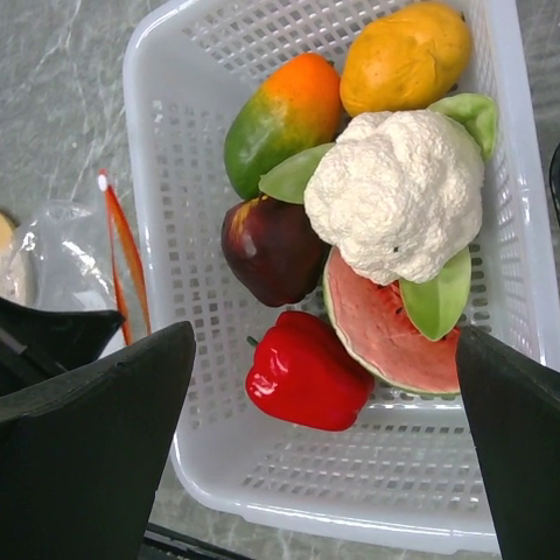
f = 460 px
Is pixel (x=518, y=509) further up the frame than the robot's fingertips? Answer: Nope
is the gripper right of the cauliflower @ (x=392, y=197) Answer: Nope
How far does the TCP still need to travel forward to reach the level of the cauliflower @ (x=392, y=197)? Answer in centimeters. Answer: 11.6 centimeters
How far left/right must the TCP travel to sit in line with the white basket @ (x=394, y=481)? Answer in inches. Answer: 1.6 inches right
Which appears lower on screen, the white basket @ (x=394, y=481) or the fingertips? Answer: The white basket @ (x=394, y=481)
